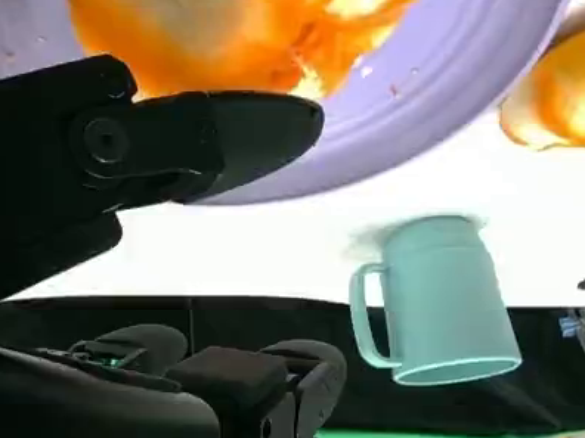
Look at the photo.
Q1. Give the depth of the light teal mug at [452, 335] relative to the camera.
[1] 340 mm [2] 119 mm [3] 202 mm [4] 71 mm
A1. [1] 340 mm

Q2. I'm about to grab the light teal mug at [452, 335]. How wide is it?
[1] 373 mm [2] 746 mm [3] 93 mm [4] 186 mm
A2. [3] 93 mm

